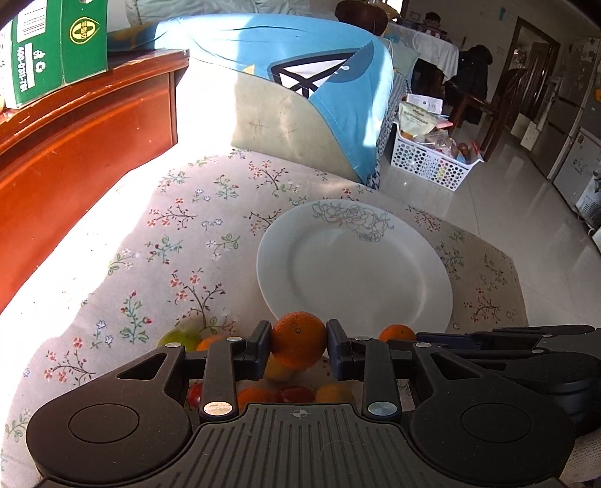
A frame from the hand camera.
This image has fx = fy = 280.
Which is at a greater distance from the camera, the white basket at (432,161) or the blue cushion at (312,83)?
The white basket
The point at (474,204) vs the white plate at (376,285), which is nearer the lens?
The white plate at (376,285)
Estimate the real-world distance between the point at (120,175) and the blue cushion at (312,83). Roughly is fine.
29 cm
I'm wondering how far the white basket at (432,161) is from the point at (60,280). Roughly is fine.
128 cm
